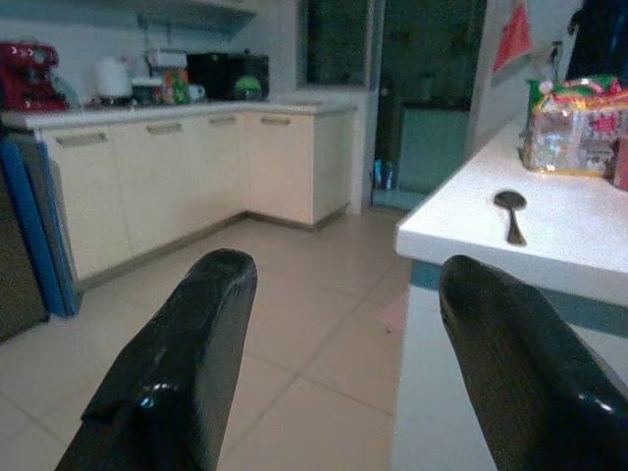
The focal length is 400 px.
Could you estimate how far the point at (417,242) is from the camera? (Unit: cm) Digits only. -> 43.7
For this image, is the camera closer to the point at (440,200) or not, when compared with the point at (625,260)? -> no
What's the z-distance of the point at (208,259) from the camera? (Unit: cm) Digits only. -> 9.1
